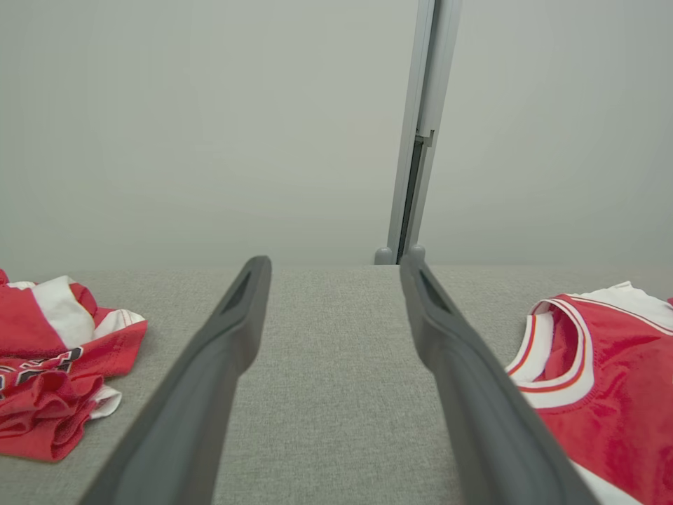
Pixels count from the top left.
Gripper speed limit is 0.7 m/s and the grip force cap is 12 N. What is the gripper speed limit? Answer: 0.7 m/s
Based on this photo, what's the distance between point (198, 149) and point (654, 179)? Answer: 1.060 m
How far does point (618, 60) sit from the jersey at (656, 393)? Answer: 0.780 m
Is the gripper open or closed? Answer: Open
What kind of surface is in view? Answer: A flat grey, fabric-like surface
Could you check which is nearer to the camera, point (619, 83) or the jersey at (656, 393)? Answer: The jersey at (656, 393)
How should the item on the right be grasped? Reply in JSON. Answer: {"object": "red and white garment", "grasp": "pinch a fold of fabric", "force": "gentle", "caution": "avoid dragging or stretching the neckline"}
